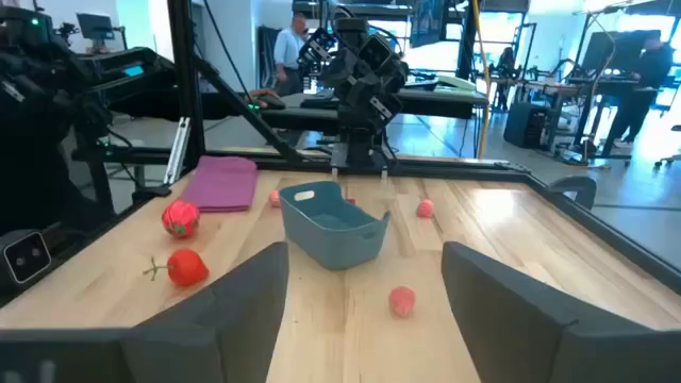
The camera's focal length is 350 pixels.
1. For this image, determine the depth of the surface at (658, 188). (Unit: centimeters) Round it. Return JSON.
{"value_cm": 344}
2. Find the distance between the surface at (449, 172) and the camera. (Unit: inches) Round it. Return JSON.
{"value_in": 30}
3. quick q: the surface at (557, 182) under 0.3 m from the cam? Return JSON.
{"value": false}
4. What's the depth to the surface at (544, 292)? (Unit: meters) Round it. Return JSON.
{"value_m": 0.07}
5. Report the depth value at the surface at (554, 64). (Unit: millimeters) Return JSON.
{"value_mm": 4305}
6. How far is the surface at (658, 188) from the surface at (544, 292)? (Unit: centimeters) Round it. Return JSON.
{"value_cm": 463}
